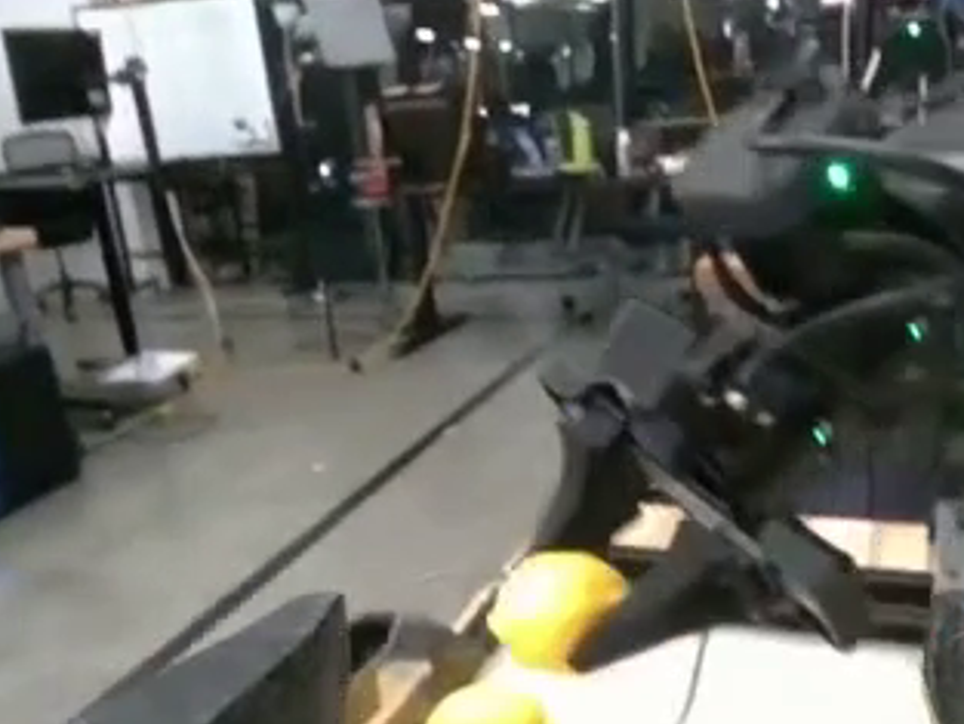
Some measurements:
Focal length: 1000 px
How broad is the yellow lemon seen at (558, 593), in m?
0.052 m.

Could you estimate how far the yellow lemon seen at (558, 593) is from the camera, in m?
0.406 m.

